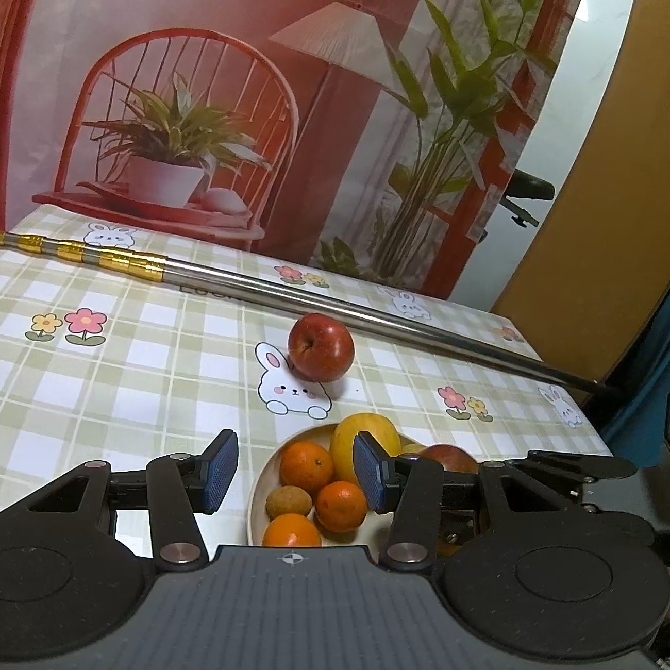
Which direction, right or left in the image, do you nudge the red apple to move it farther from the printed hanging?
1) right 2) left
1
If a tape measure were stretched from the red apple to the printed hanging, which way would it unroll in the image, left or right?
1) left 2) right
1
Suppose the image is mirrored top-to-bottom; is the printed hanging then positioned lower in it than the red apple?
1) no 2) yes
2
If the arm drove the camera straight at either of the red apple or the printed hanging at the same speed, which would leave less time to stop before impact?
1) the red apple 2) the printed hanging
1
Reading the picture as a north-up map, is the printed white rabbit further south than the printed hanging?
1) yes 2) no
1
